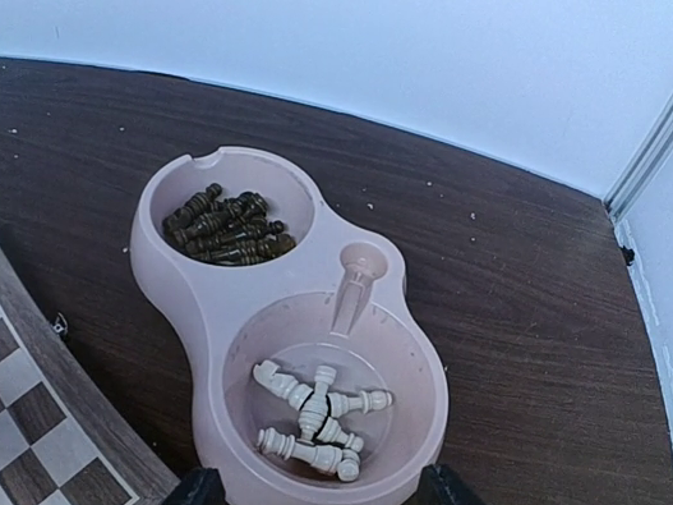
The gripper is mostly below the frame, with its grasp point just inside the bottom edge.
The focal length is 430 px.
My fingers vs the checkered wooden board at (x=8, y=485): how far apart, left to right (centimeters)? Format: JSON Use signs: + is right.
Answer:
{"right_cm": -17.1}
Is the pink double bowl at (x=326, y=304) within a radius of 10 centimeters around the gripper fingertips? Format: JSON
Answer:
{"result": false}
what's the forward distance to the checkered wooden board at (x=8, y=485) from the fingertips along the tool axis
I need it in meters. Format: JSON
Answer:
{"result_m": 0.047}
